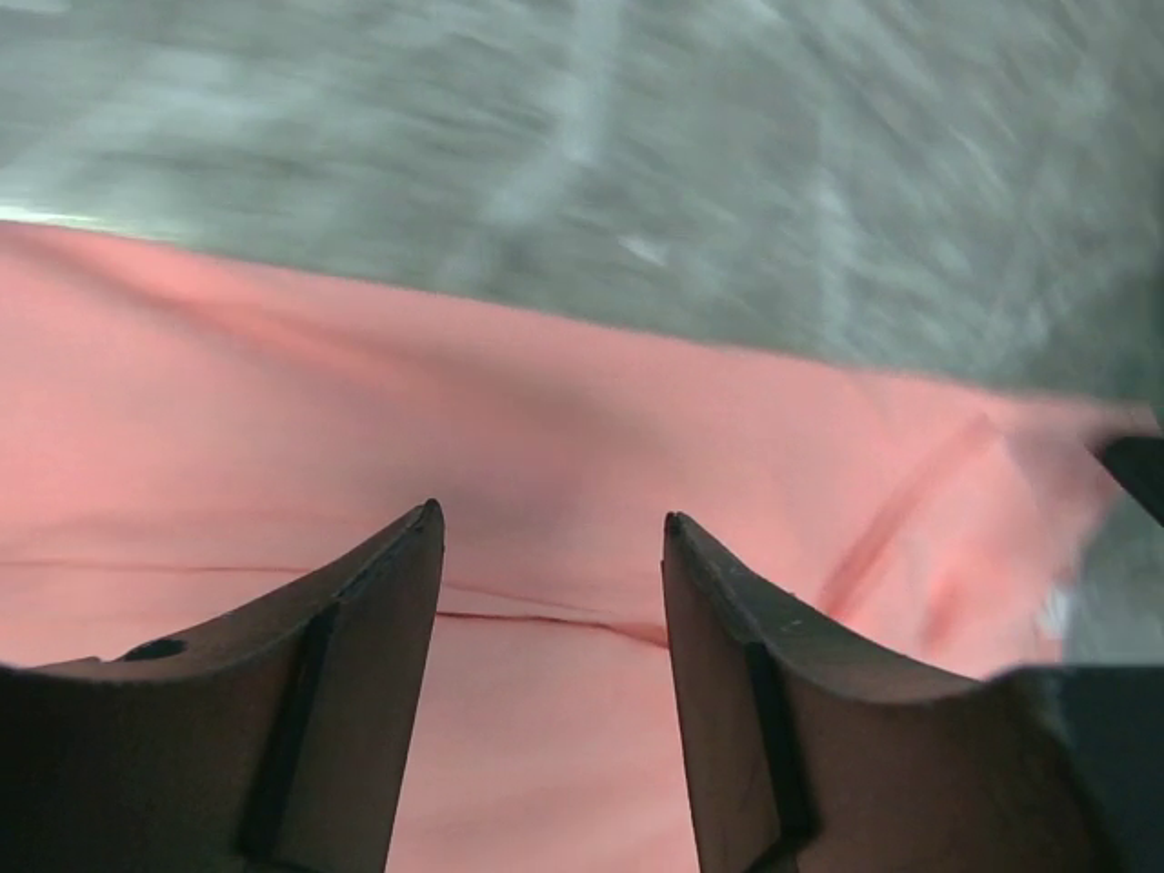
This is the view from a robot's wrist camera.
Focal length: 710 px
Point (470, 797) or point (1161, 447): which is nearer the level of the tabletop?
Point (470, 797)
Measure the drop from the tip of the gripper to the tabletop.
0.08 m
